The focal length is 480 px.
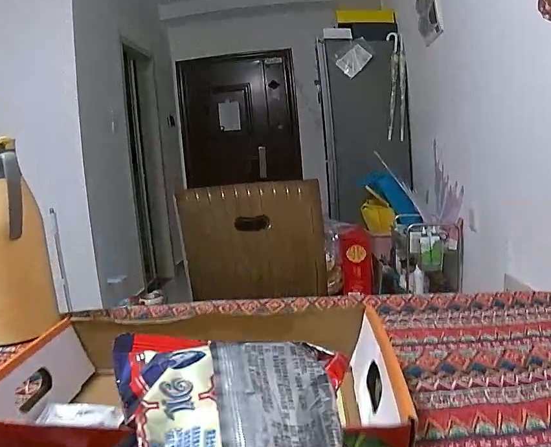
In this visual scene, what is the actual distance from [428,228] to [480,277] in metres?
0.328

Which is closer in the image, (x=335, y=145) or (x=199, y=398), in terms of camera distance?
(x=199, y=398)

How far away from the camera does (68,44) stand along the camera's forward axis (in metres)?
2.657

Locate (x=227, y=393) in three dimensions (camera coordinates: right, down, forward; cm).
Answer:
(-1.3, 4.5, 12.2)

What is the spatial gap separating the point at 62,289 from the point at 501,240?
8.290 feet

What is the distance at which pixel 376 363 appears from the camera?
1.244 feet

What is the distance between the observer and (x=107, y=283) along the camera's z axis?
2.954 m

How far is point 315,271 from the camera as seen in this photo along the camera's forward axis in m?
1.290

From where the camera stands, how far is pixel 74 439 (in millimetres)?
259

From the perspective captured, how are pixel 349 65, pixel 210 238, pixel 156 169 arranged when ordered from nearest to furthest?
pixel 210 238, pixel 349 65, pixel 156 169

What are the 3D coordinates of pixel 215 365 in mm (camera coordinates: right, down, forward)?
(-17, 40, 131)

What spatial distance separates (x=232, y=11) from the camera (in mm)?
4643

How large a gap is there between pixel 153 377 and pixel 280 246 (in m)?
1.152

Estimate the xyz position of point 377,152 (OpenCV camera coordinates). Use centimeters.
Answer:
(66.3, -47.9, 308.7)

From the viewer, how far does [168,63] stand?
15.327 feet

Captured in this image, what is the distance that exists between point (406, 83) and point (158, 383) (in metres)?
3.128

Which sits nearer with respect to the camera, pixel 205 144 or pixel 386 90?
pixel 386 90

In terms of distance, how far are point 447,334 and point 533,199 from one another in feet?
3.159

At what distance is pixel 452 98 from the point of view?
205.6cm

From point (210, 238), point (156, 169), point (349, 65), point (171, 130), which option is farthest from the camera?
point (171, 130)

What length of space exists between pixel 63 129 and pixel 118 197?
724 millimetres

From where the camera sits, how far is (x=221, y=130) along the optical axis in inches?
193.14

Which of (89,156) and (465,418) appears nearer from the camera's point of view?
(465,418)
